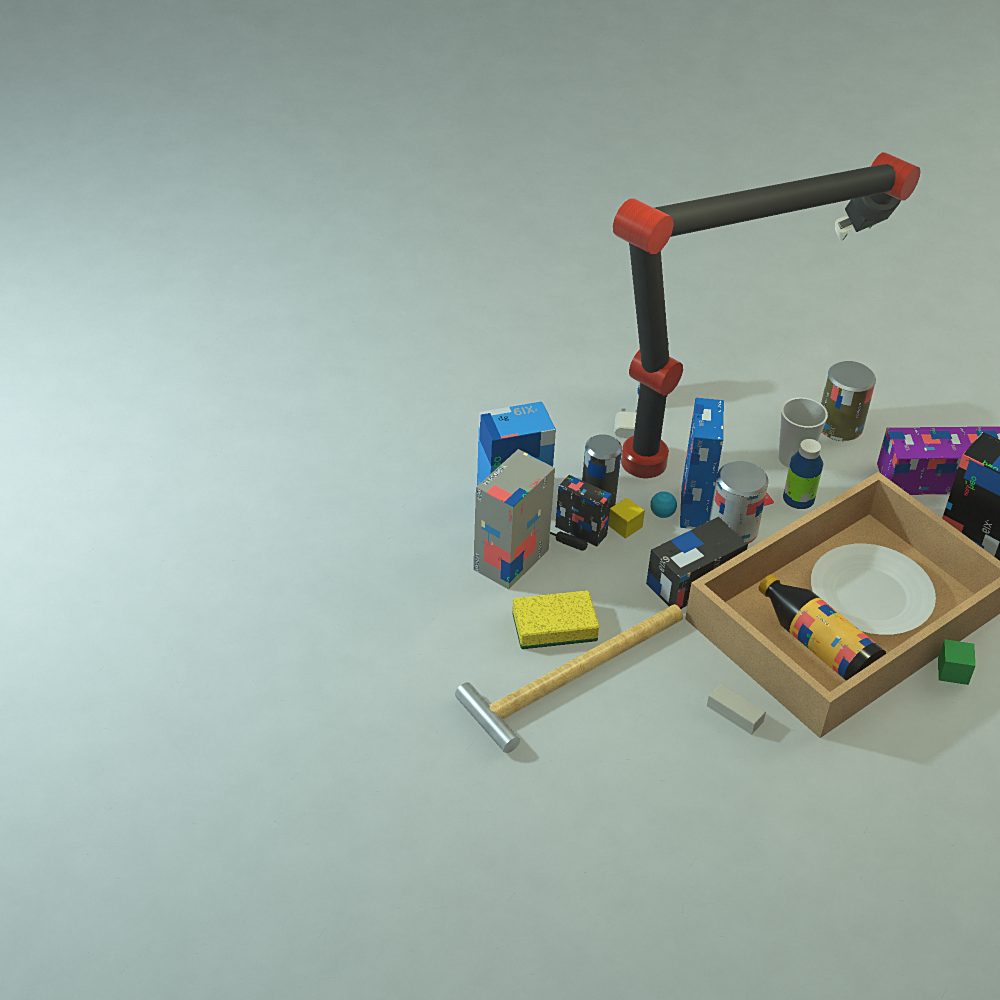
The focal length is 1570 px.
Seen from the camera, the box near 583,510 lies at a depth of 2.27 m.
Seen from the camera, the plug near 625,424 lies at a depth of 2.47 m.
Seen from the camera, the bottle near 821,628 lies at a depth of 2.12 m.
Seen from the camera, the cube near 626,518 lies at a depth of 2.30 m.
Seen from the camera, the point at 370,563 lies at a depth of 2.27 m.
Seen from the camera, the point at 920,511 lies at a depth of 2.28 m.
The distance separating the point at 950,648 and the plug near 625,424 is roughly 0.62 m.
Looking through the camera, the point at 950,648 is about 2.13 m away.
